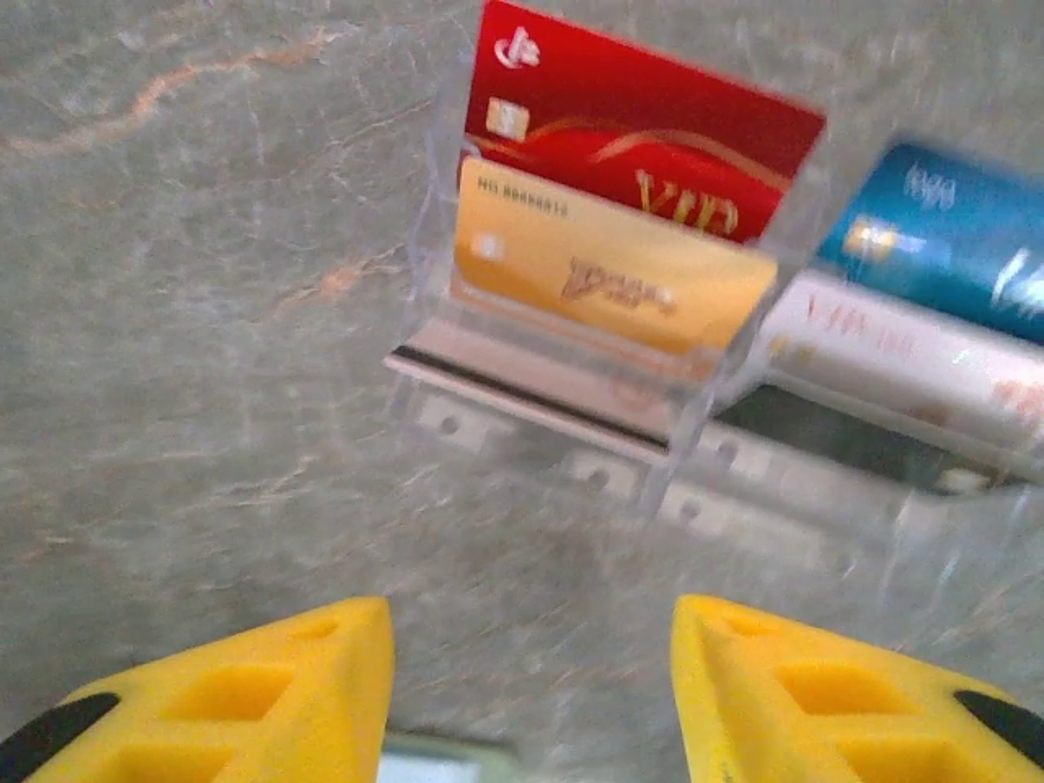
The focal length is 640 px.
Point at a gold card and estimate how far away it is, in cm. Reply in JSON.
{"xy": [545, 245], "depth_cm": 17.6}
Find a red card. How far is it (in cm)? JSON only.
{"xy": [599, 115], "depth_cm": 15.7}
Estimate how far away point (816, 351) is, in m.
0.176
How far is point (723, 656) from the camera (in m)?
0.073
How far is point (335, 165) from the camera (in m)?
0.260
